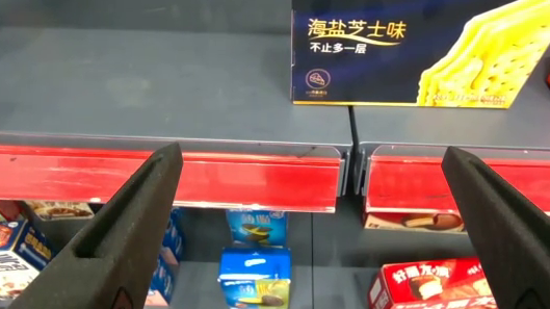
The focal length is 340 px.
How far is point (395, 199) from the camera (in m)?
0.232
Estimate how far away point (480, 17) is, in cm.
19.9
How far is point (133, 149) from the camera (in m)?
0.232
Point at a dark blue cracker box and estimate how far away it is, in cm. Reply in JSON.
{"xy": [428, 42], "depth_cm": 21.2}
